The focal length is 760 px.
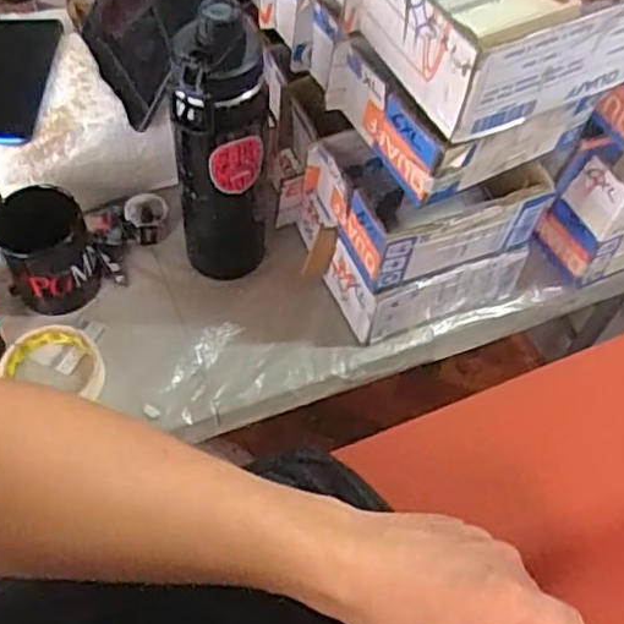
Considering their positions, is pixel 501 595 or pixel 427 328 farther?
pixel 427 328

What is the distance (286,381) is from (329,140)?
0.22 m

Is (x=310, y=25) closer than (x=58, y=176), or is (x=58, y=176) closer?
(x=310, y=25)

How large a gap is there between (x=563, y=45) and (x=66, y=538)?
0.42 m

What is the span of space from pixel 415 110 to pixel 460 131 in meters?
0.04

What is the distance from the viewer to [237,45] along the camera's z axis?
55.4cm

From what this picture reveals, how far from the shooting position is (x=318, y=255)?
732 mm

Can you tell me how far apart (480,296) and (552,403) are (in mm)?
227

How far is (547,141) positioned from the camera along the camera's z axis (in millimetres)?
610

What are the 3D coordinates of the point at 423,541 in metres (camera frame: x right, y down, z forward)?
(0.056, 0.117, 0.398)

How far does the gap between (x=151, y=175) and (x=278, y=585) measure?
1.721 feet

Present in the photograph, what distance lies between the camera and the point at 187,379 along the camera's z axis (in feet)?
2.28

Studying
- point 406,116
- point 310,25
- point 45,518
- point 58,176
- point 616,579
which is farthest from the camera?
point 58,176

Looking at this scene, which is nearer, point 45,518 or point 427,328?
point 45,518

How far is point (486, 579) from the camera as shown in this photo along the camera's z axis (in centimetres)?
38.5

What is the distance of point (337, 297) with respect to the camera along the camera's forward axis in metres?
0.75

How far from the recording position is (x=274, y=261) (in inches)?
30.46

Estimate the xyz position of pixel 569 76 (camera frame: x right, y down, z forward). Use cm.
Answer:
(17.3, -16.0, 52.7)

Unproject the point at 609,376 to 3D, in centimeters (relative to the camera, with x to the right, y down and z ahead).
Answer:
(20.4, 4.4, 54.8)

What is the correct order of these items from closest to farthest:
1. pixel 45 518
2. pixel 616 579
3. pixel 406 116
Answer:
pixel 45 518 → pixel 616 579 → pixel 406 116

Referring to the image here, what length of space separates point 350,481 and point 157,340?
0.29 m

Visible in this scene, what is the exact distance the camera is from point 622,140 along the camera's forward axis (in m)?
0.63

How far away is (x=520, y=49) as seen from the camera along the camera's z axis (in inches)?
18.88
